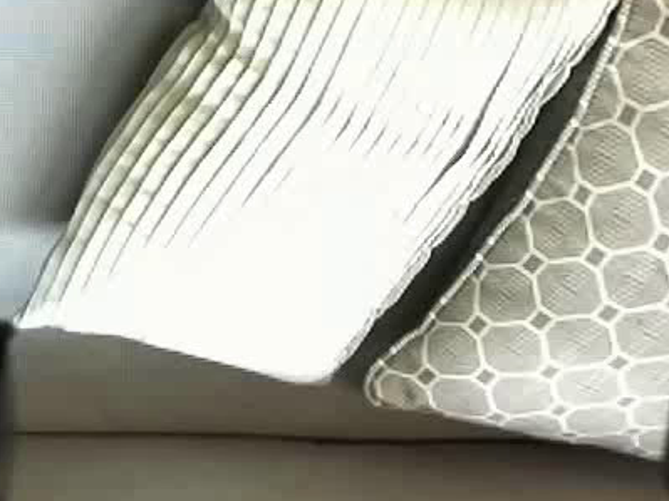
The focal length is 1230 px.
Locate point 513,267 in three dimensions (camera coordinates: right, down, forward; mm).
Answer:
(129, 13, 969)

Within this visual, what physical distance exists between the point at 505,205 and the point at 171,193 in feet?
0.865

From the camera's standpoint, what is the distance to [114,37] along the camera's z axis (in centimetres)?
91.2

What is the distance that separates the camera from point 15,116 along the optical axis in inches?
36.26

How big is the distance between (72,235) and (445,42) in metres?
0.305

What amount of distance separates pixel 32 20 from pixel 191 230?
0.650ft

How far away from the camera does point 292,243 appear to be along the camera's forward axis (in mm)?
894

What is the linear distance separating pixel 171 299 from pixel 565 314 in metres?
0.291

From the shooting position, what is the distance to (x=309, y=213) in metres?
0.884

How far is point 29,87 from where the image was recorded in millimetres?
913

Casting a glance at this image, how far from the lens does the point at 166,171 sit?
87.3 centimetres

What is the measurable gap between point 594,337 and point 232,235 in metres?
0.282

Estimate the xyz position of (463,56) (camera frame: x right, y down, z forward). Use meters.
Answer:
(0.082, -0.130, 0.858)

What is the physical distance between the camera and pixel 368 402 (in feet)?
3.677

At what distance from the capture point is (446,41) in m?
0.853

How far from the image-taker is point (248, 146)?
85.7 cm

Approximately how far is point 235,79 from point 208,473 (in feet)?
1.302

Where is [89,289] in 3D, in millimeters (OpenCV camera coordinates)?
(-186, 29, 922)
